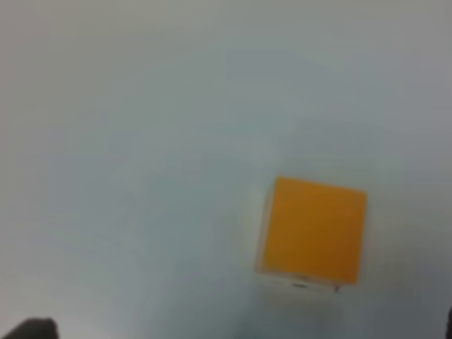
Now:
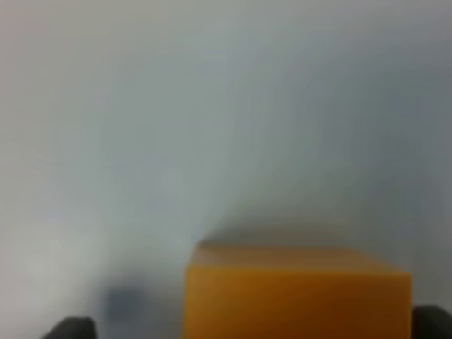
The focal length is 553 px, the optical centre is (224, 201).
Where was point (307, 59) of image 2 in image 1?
[326, 118]
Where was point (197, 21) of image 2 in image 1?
[277, 94]
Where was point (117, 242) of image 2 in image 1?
[228, 187]
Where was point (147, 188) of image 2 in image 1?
[245, 164]
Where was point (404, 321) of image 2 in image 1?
moved
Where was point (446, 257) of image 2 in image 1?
[384, 217]
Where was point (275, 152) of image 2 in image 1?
[307, 157]
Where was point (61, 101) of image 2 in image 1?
[211, 120]
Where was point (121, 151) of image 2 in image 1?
[235, 146]
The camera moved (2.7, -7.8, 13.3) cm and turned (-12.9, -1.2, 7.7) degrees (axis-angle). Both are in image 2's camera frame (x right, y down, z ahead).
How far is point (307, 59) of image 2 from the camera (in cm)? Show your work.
Match in image 1: (326, 118)
Lens distortion: small
With the camera's turn undone = (326, 118) rotated by (12.9, 1.2, -7.7) degrees = (323, -31)
Parallax in y = -31 - 59 = -90 px
Pixels from centre = -31 - 201 = -232 px
Depth = (focal length × move down - pixels from centre × move ahead) / parallax = (553 × (-7.8) - (-232) × 13.3) / (-90) = (-4313.4 - (-3085.6)) / (-90) = -1227.8 / (-90) = 13.6 cm
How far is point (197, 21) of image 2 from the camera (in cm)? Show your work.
Match in image 1: (277, 94)
Lens distortion: small
With the camera's turn undone = (277, 94) rotated by (12.9, 1.2, -7.7) degrees = (268, -51)
Parallax in y = -51 - 21 = -72 px
Pixels from centre = -51 - 201 = -252 px
Depth = (focal length × move down - pixels from centre × move ahead) / parallax = (553 × (-7.8) - (-252) × 13.3) / (-72) = (-4313.4 - (-3351.6)) / (-72) = -961.8 / (-72) = 13.4 cm
